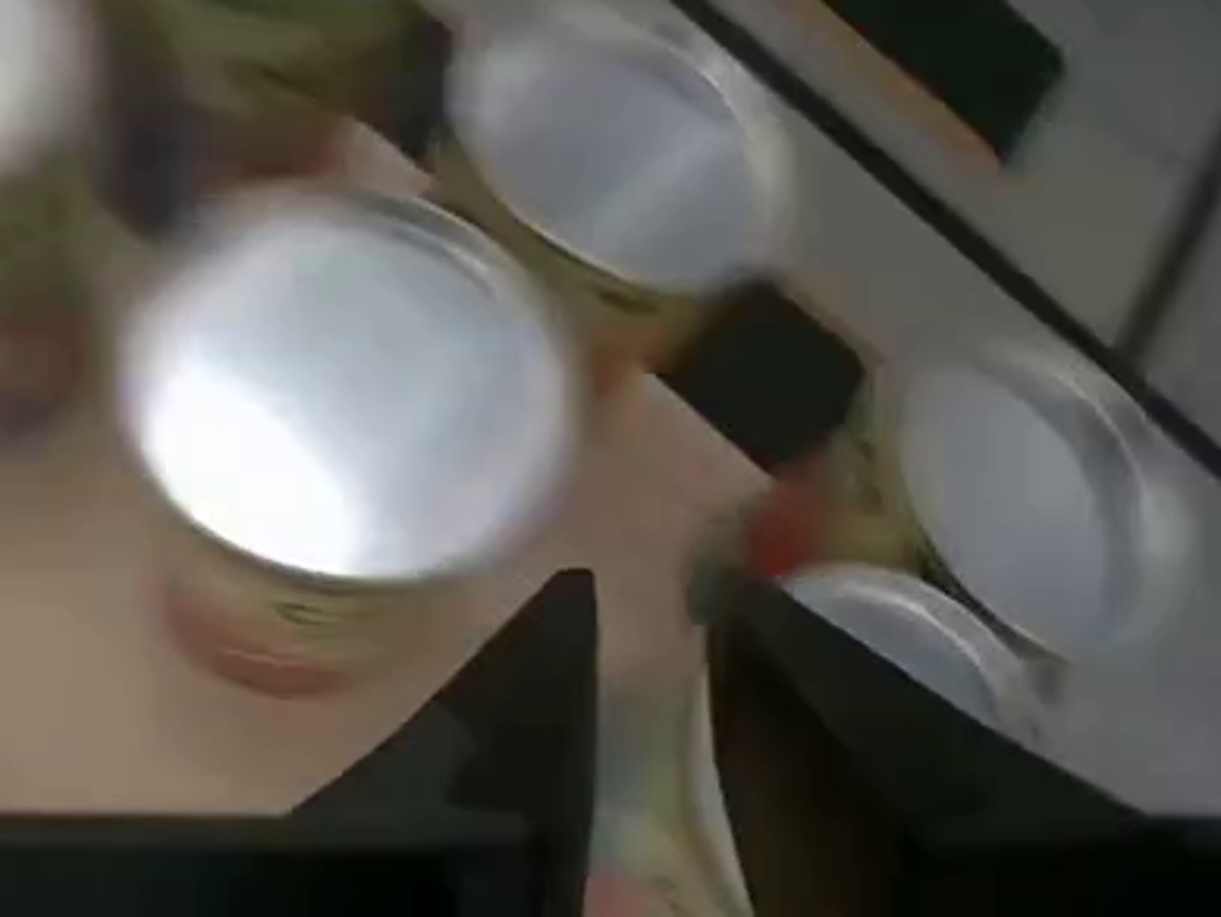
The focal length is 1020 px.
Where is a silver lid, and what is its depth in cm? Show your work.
Pixel: (616, 127)
Edge pixels: (452, 106), (787, 187)
Size in the image = √((787 − 452)² + (187 − 106)²) = 345 px
Physical size ≈ 6.8 cm
Distance from the camera = focal length × physical size ÷ size in the image = 1020 × 6.8 ÷ 345 = 20.1 cm
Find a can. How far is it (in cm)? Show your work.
Pixel: (349, 400)
Edge pixels: (146, 472), (572, 377)
Size in the image = √((572 − 146)² + (472 − 377)²) = 436 px
Physical size ≈ 7.2 cm
Distance from the camera = focal length × physical size ÷ size in the image = 1020 × 7.2 ÷ 436 = 16.8 cm
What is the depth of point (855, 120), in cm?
183.7
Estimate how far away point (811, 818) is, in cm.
7.3
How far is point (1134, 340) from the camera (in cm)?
185.0
